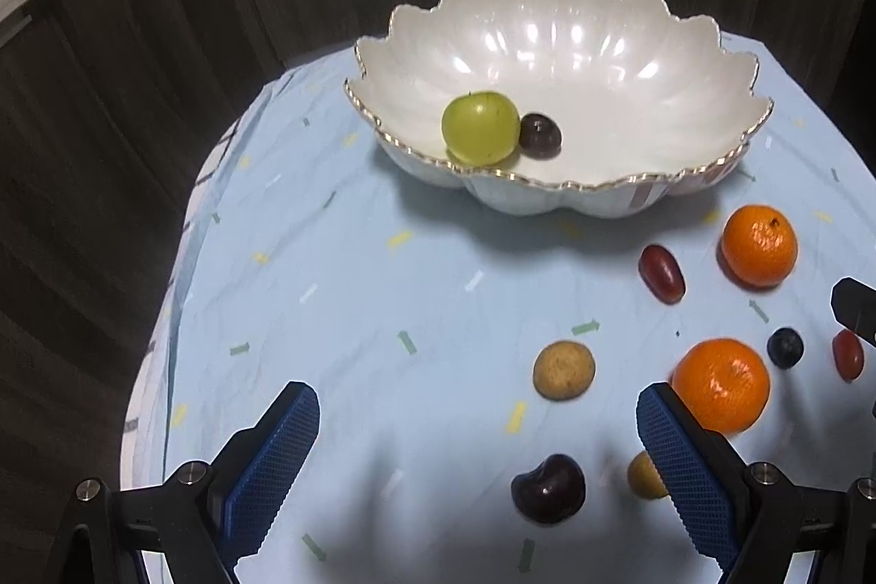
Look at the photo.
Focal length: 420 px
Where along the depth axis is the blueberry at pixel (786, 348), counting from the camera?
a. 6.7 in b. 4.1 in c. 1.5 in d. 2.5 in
a
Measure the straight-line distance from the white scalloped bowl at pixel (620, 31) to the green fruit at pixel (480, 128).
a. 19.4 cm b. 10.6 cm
a
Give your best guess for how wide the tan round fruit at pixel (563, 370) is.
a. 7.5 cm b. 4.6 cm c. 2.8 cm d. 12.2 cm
c
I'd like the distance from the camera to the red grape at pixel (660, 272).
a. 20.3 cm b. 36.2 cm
a
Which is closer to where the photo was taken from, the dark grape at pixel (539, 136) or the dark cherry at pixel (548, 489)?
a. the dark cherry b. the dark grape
a
